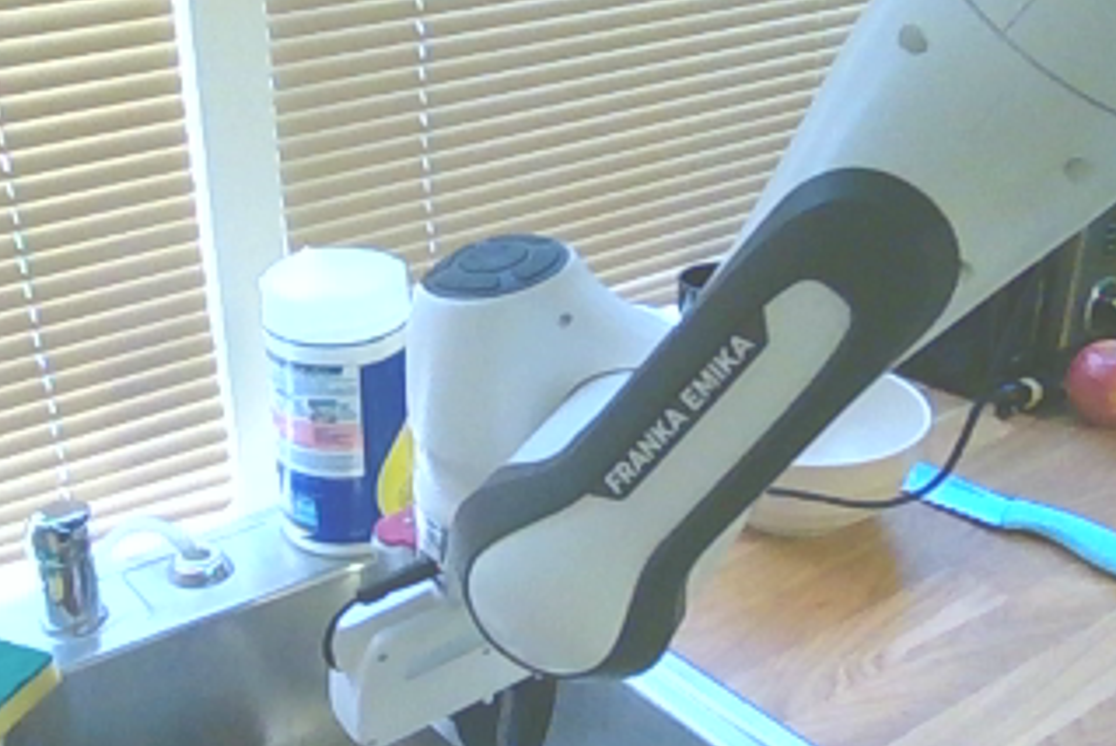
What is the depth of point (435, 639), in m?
0.706
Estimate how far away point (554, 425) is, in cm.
59.3
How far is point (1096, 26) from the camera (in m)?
0.402
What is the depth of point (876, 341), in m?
0.449
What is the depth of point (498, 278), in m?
0.621
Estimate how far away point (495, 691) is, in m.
0.759
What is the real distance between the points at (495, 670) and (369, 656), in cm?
8.6
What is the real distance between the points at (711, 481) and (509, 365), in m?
0.146
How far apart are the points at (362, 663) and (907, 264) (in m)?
0.359
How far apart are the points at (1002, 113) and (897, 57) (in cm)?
3.8
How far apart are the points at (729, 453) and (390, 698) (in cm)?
28.6
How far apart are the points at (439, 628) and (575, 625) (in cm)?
17.4
